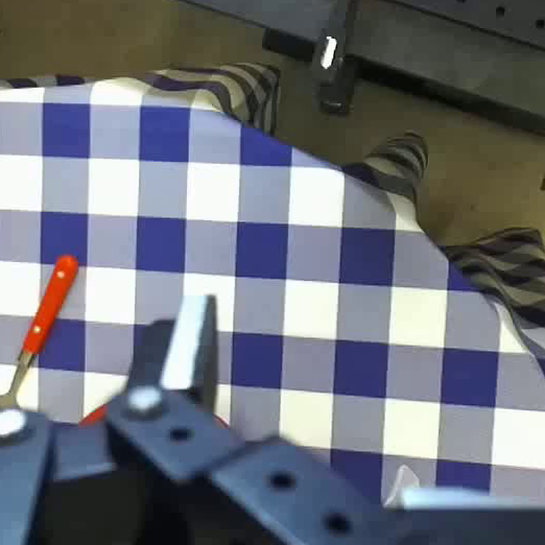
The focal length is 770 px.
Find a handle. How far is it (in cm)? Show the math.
Pixel: (67, 266)
Edges: (30, 354), (71, 256)
Span in pixels = sqrt((71 - 30)**2 + (354 - 256)**2) = 106 px
Real span ~ 8.8 cm
Distance = focal length * real span / span in pixels = 770 * 8.8 / 106 = 63.9 cm
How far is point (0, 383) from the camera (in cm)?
63.8
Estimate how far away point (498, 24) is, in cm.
48.2
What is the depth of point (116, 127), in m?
0.608
